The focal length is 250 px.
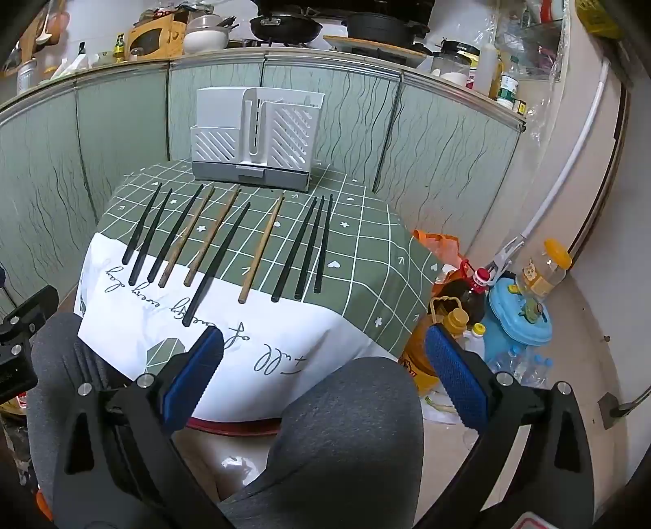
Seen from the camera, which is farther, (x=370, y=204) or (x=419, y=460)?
(x=370, y=204)

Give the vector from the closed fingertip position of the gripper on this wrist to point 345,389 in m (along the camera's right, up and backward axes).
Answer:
(0.022, -0.094, -0.099)

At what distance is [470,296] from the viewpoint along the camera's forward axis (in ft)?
1.922

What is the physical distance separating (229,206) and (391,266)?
0.859 ft

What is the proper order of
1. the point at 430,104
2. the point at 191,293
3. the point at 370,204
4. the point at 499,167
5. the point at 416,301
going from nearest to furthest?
1. the point at 191,293
2. the point at 416,301
3. the point at 370,204
4. the point at 430,104
5. the point at 499,167

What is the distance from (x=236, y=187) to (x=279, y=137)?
0.404ft

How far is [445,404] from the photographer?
586mm

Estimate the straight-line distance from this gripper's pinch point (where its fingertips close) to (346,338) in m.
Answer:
0.157

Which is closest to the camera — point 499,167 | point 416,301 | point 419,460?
point 419,460

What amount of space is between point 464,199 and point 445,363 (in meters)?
0.844

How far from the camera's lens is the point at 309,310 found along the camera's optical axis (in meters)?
0.255

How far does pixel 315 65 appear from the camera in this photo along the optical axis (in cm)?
61.1

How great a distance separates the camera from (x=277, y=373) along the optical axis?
8.42 inches

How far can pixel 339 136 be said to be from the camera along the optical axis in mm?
747

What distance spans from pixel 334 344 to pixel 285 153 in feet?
1.066

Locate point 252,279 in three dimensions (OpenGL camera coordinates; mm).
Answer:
(-79, -22, -274)

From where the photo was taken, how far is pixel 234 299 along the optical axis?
250 millimetres

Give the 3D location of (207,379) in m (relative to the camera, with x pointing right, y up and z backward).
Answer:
(-0.046, -0.048, -0.085)

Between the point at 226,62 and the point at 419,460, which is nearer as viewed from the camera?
the point at 419,460

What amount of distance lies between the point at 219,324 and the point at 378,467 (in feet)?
0.644

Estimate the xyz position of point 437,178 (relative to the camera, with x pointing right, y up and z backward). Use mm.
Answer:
(382, 270, -742)

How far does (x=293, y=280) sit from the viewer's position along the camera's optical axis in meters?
0.284

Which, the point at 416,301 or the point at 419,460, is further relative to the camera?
the point at 416,301

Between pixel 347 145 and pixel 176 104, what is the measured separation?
0.728 m

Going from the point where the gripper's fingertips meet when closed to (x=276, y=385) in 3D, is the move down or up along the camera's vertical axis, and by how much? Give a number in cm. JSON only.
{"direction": "down", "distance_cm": 8.4}

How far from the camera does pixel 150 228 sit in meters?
0.305

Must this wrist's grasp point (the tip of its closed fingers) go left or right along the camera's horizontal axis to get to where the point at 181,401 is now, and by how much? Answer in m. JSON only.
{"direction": "left", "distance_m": 0.048}
